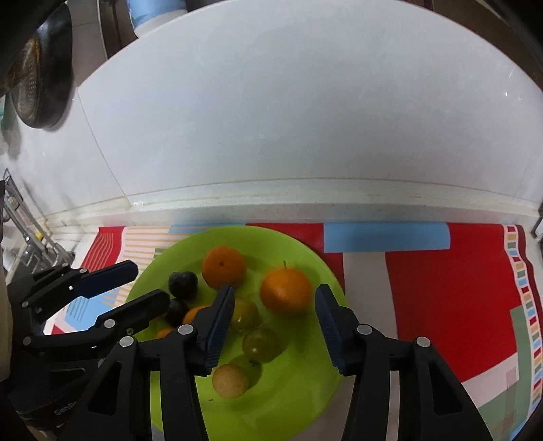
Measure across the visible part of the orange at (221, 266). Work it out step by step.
Actual span ≈ 4.0 cm
Edge pixels: (201, 269), (245, 264)
Apparent span = √((245 - 201)² + (269 - 264)²) = 44 px
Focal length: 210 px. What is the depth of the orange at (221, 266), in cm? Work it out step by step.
Depth = focal length × actual span / apparent span = 210 × 4.0 / 44 = 19.1 cm
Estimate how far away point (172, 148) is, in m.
0.190
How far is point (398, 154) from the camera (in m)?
0.165
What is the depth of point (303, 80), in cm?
13.2
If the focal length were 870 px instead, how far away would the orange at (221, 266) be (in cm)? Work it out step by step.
Depth = focal length × actual span / apparent span = 870 × 4.0 / 44 = 79.1 cm
